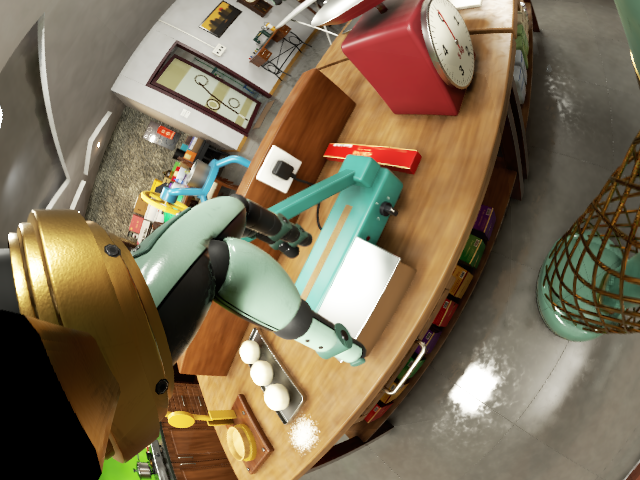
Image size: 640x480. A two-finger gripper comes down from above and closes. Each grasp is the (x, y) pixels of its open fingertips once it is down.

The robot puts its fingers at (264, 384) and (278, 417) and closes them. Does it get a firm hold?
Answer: No

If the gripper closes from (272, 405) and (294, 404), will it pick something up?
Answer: Yes

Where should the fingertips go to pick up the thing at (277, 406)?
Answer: [[275, 380], [288, 411]]

